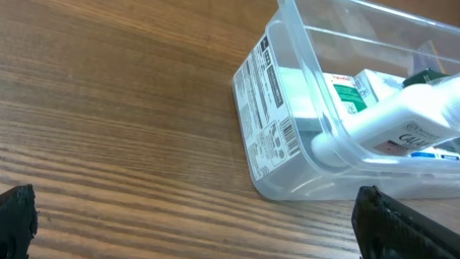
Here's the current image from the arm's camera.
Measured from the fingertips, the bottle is 16.8 cm away.
